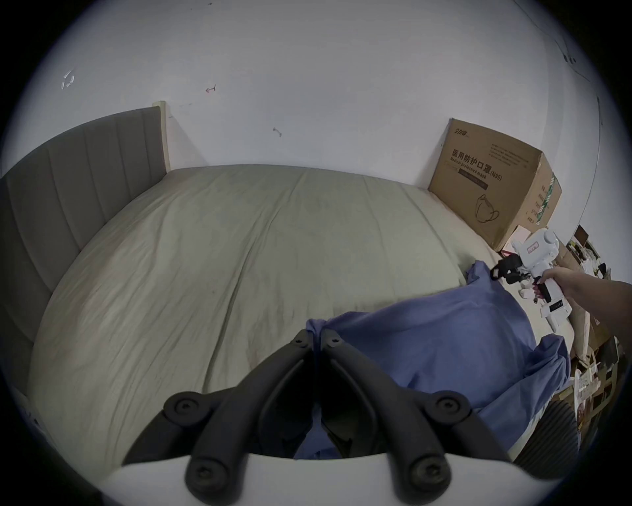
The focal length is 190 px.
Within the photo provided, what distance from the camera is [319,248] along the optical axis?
38.2 centimetres

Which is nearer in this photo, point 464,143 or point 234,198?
point 234,198

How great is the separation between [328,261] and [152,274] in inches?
13.37

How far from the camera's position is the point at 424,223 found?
1.866 feet

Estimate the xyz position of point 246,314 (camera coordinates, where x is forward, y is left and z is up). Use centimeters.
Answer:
(24.4, 9.8, -8.5)

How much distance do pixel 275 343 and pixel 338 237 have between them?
0.272 m

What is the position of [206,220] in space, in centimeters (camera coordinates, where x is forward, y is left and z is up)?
(40.5, 26.8, 8.2)

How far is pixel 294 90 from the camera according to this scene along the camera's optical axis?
24.25 inches

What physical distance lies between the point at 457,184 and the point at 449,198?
0.094 meters

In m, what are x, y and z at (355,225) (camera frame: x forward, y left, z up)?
(0.475, -0.103, 0.074)

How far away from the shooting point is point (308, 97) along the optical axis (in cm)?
64.6

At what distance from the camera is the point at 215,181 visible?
0.607 m

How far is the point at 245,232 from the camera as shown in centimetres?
38.9

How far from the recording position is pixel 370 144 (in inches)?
32.45

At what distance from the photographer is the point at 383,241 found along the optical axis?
0.435m

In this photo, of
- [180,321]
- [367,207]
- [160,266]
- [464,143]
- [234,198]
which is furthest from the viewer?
[464,143]

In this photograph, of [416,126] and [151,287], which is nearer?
[151,287]

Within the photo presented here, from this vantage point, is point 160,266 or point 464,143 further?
point 464,143

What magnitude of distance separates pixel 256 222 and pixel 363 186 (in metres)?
0.520

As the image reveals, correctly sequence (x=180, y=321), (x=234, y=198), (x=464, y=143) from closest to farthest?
1. (x=180, y=321)
2. (x=234, y=198)
3. (x=464, y=143)

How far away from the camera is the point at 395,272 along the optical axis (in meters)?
0.355

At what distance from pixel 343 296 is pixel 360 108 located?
875mm

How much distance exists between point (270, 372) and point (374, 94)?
3.406 feet
